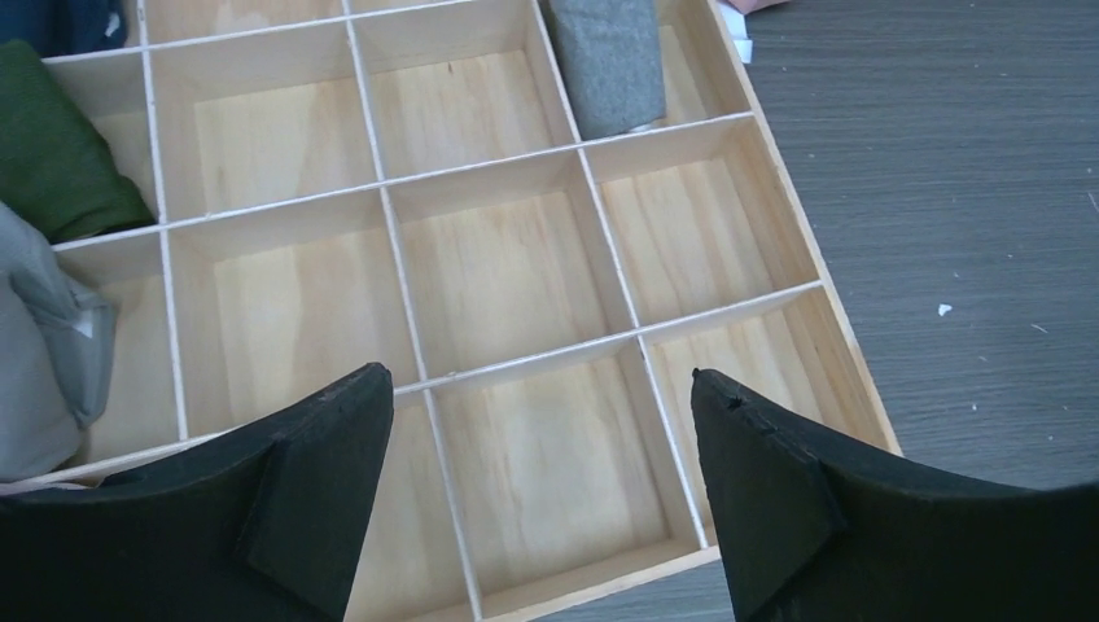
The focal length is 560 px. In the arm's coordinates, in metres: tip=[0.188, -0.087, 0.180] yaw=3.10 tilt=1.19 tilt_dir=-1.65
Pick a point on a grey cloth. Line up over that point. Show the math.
Grey cloth: at (604, 31)
Going straight down, the gripper lands at: (514, 440)
Gap right in the image ≈ 0.043 m
Gap up in the image ≈ 0.219 m
Image right, in the arm's axes = (cos(yaw), sin(yaw)) = (cos(3.10), sin(3.10)) = (-0.999, 0.042)
Image up, in the arm's axes = (-sin(yaw), cos(yaw)) = (-0.042, -0.999)
Move = gap right × image right + gap up × image up = 0.043 × (-0.999, 0.042) + 0.219 × (-0.042, -0.999) = (-0.052, -0.217) m
Target = tip + move = (0.188, -0.087) + (-0.052, -0.217) = (0.136, -0.304) m
Length of the move = √((-0.052)² + (-0.217)²) = 0.223 m
Lined up before moving (within 0.02 m)? 0.223 ≥ 0.02, so no
